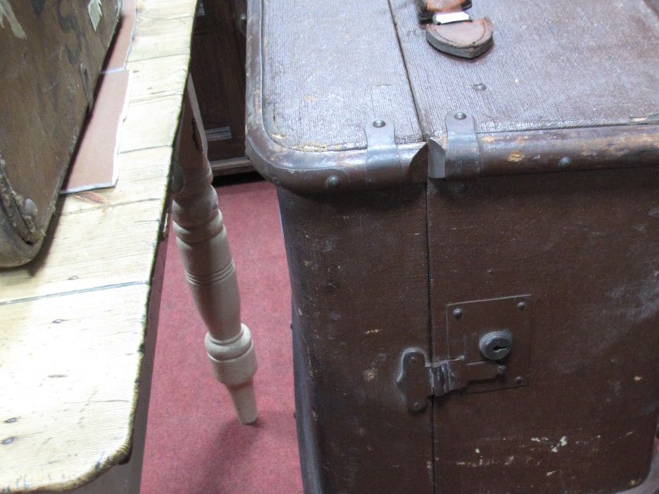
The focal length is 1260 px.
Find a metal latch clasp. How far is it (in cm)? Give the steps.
Position in the image: (472, 352)
Endpoints: (404, 394), (530, 316)
Size in the image = sqrt((530 - 404)**2 + (394 - 316)**2) = 148 px
Physical size ~ 16.7 cm
Depth = focal length * physical size / size in the image = 1260 * 16.7 / 148 = 142.2 cm
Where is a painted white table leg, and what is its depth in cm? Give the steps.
Position in the image: (211, 265)
Endpoints: (189, 85), (244, 420)
Size in the image = sqrt((244 - 189)**2 + (420 - 85)**2) = 339 px
Physical size ~ 57.5 cm
Depth = focal length * physical size / size in the image = 1260 * 57.5 / 339 = 213.7 cm
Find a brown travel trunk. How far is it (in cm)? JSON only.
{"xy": [472, 301], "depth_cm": 138.0}
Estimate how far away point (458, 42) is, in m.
1.392
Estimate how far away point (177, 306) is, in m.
2.794
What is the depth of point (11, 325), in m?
1.214
